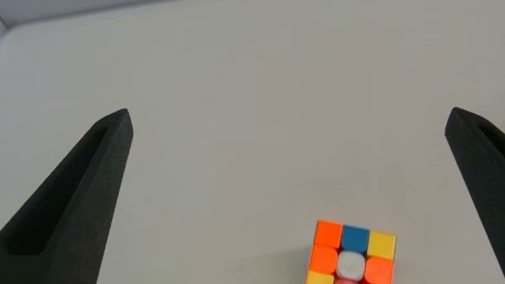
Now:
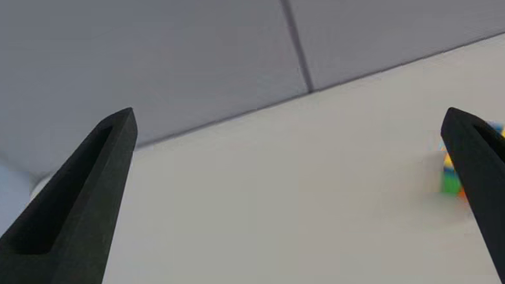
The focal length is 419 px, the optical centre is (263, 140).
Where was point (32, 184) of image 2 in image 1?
[1, 28]
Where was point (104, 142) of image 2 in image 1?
on the gripper
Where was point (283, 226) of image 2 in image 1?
[279, 90]
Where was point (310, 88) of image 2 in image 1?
out of view
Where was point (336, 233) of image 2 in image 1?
[333, 101]
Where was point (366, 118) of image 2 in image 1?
[375, 3]
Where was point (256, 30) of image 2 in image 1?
out of view
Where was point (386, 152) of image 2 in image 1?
[392, 35]
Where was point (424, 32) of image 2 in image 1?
out of view
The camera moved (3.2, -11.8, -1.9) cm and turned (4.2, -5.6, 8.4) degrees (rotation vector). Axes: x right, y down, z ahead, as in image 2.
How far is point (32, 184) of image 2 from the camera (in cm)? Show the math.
Same point in image 1: (1, 28)
Lens distortion: small
Without the rotation = (1, 28) rotated by (-4.2, 5.6, -8.4) degrees = (47, 99)
Shift in y = 99 − 184 = -85 px
Pixels from centre = 99 − 140 = -41 px
Depth = (focal length × move down − pixels from centre × move ahead) / shift = (419 × (-11.8) − (-41) × (-1.9)) / (-85) = (-4944.2 − 77.9) / (-85) = -5022.1 / (-85) = 59.1 cm
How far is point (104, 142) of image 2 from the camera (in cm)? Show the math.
Same point in image 1: it moves with the camera, so can't triangulate
Depth ≈ 10.5 cm
